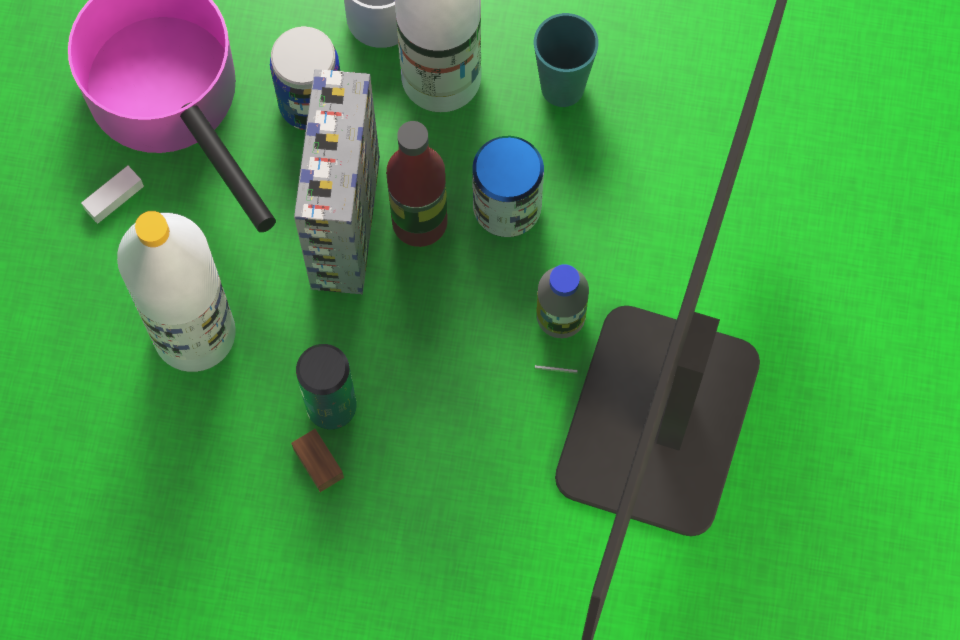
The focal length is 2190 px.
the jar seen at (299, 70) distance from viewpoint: 2.28 meters.
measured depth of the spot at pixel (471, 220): 2.36 meters.
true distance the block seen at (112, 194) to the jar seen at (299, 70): 0.25 meters.
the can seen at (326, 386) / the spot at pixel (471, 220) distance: 0.30 meters.
